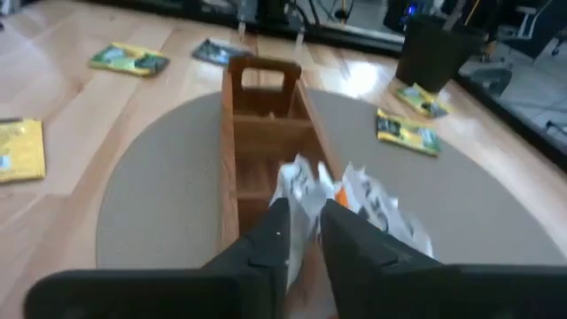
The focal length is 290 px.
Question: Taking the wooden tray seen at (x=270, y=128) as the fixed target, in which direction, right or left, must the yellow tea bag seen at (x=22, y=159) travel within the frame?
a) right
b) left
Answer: a

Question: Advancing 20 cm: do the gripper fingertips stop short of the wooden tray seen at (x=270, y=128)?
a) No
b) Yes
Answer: a

